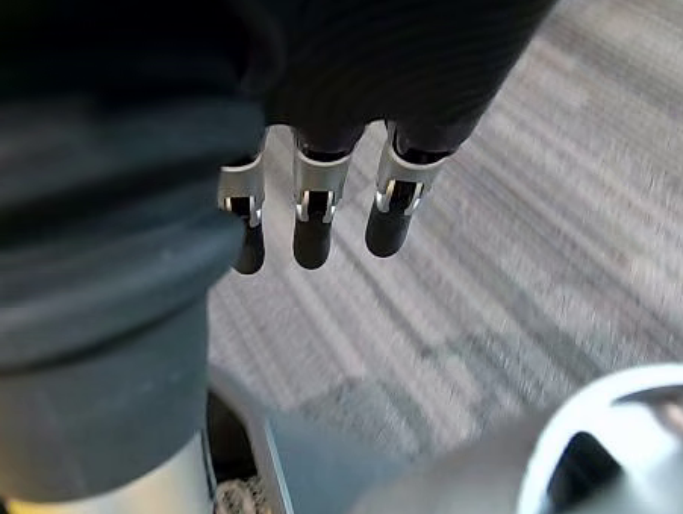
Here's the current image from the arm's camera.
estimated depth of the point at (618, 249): 20.3 inches
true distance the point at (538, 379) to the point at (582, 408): 17.8 inches
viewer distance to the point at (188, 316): 2.3 inches
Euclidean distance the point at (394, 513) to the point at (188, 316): 2.1 inches
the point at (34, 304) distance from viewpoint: 1.7 inches
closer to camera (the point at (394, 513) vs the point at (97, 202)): The point at (97, 202)
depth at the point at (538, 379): 19.4 inches
